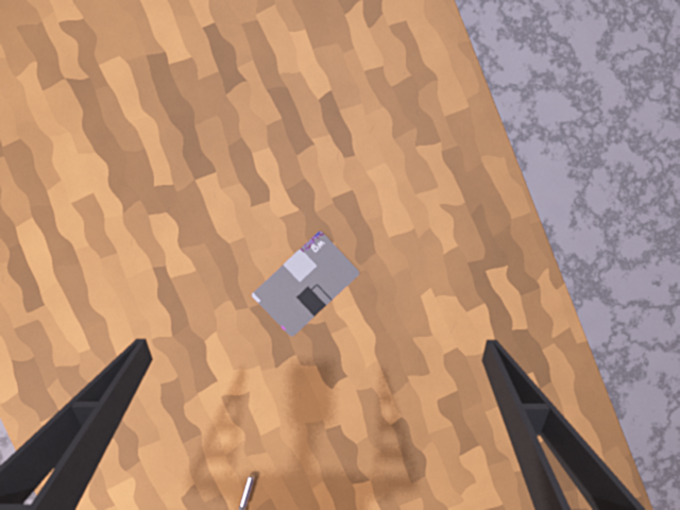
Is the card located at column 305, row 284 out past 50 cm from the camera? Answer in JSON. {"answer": false}
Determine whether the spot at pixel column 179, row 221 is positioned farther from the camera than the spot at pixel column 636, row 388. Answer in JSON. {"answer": false}
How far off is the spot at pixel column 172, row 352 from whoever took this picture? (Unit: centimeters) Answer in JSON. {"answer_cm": 36.7}
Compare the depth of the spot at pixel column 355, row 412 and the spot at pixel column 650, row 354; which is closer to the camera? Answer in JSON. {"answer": "spot at pixel column 355, row 412"}
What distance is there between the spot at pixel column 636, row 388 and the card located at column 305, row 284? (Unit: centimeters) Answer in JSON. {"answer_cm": 112.9}
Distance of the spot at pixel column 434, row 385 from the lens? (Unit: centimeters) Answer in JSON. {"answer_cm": 38.0}
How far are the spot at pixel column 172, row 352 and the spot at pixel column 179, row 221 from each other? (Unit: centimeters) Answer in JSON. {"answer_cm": 11.8}
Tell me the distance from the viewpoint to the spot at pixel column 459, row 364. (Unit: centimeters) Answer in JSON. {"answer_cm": 38.1}
